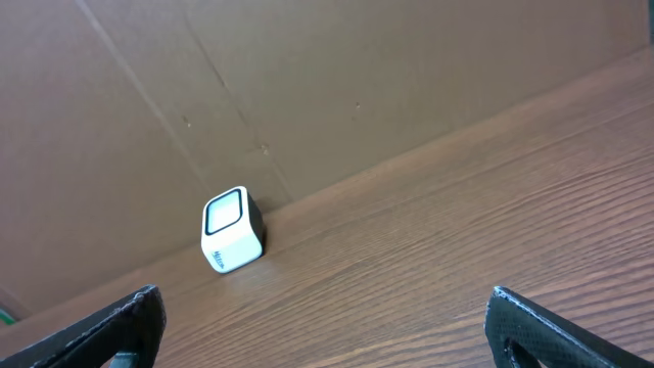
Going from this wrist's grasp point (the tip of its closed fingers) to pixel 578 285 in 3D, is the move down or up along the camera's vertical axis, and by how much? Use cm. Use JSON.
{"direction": "down", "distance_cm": 4.8}

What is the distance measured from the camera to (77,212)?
0.72m

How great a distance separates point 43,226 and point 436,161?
0.85 m

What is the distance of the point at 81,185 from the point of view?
2.264 feet

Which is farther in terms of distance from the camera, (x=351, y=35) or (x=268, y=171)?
(x=268, y=171)

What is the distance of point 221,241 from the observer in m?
0.53

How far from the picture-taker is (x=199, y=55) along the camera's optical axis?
0.57m

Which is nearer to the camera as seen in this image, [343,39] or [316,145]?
[343,39]

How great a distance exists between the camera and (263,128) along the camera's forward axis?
0.62 metres

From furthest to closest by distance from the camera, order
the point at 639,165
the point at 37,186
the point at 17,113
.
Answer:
the point at 37,186
the point at 17,113
the point at 639,165

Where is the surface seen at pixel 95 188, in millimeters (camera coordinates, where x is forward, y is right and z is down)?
(693, -481, 13)

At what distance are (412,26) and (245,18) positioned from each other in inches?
10.82

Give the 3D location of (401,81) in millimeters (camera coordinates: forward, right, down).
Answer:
(580, 135, -177)

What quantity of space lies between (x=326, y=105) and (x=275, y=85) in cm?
9.8

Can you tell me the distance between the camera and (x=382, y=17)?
53.8 cm

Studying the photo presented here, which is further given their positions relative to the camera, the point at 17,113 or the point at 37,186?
the point at 37,186

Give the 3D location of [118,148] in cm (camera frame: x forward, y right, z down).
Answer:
(65.2, -40.8, -6.7)

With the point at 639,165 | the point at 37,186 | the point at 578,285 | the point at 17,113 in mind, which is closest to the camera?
the point at 578,285

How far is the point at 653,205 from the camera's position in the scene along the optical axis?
297 millimetres

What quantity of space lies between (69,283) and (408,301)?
86.7 cm

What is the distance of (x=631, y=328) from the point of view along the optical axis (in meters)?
0.23

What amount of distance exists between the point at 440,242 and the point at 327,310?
15.1cm

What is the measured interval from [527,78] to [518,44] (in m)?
0.06

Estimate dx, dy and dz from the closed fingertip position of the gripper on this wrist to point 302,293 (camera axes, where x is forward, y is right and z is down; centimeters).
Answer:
(32.1, -2.6, 10.5)

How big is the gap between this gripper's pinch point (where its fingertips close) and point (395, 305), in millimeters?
265

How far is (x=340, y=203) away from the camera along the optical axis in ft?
1.89

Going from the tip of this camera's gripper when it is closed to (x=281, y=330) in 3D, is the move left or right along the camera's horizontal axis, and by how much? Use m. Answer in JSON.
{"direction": "left", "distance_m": 0.048}
